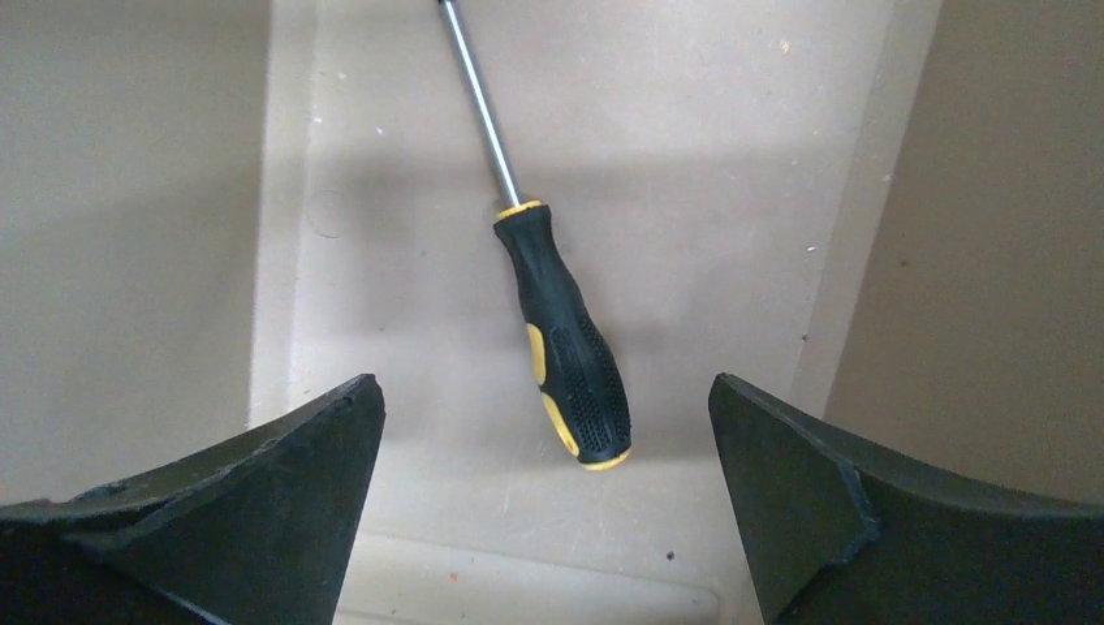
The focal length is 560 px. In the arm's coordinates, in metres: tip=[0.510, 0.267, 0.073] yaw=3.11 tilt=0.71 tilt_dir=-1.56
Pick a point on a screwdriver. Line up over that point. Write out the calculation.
Screwdriver: at (577, 374)
Spot straight below the gripper: (551, 364)
Gap right in the image ≈ 0.008 m
Gap up in the image ≈ -0.003 m
Image right, in the arm's axes = (cos(yaw), sin(yaw)) = (cos(3.11), sin(3.11)) = (-1.000, 0.032)
Image up, in the arm's axes = (-sin(yaw), cos(yaw)) = (-0.032, -1.000)
Move = gap right · image right + gap up · image up = 0.008 · (-1.000, 0.032) + (-0.003) · (-0.032, -1.000) = (-0.008, 0.003) m
New position = tip + move = (0.510, 0.267) + (-0.008, 0.003) = (0.502, 0.270) m
Length of the move = √((-0.008)² + 0.003²) = 0.009 m
Lined up before the move (within 0.02 m)? 0.009 < 0.02, so yes
